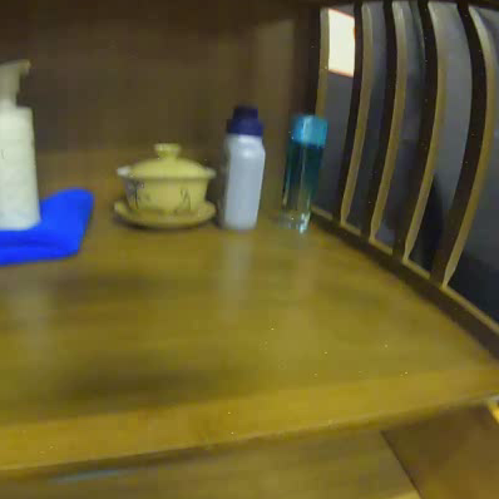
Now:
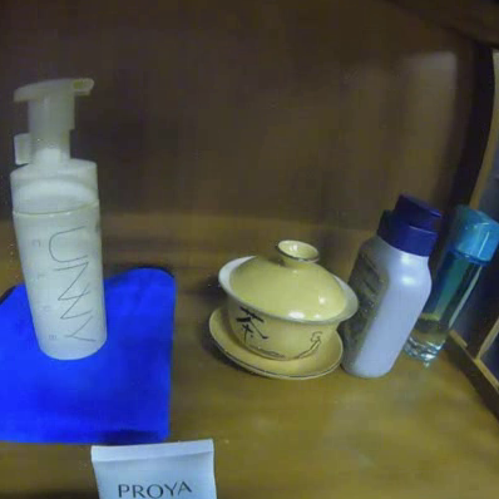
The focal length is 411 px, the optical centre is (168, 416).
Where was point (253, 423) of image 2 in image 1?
[153, 259]
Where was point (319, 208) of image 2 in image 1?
[195, 138]
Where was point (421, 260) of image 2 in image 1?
[255, 139]
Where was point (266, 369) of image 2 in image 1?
[155, 222]
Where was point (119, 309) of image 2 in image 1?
[50, 206]
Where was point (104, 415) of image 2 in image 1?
[38, 242]
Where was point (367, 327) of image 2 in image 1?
[226, 191]
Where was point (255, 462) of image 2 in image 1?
[145, 264]
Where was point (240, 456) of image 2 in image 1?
[133, 263]
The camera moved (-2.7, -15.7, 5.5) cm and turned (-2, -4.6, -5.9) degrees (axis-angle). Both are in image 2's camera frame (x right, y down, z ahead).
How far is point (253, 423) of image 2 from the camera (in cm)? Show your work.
Same point in image 1: (153, 259)
Lens distortion: too large to triangulate
Depth ~ 22.7 cm
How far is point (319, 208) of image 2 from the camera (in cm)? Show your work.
Same point in image 1: (195, 138)
Lens distortion: too large to triangulate
Depth ~ 26.4 cm
